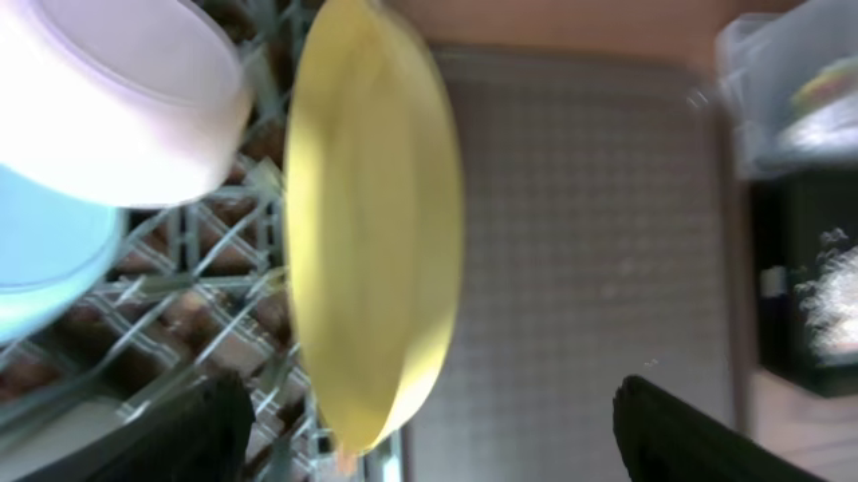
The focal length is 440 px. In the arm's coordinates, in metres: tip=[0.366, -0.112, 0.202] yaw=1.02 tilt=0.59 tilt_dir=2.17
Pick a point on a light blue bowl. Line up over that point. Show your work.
Light blue bowl: at (60, 232)
Spot straight below the gripper: (399, 366)
Gap right in the image ≈ -0.132 m
Gap up in the image ≈ 0.043 m
Image right, in the arm's axes = (cos(yaw), sin(yaw)) = (cos(1.02), sin(1.02)) = (0.523, 0.852)
Image up, in the arm's axes = (-sin(yaw), cos(yaw)) = (-0.852, 0.523)
Move = gap right * image right + gap up * image up = -0.132 * (0.523, 0.852) + 0.043 * (-0.852, 0.523) = (-0.106, -0.090) m
New position = tip + move = (0.366, -0.112) + (-0.106, -0.090) = (0.260, -0.202) m
Distance to move = sqrt((-0.106)^2 + (-0.090)^2) = 0.139 m
Already lined up (within 0.02 m)? 0.139 >= 0.02, so no
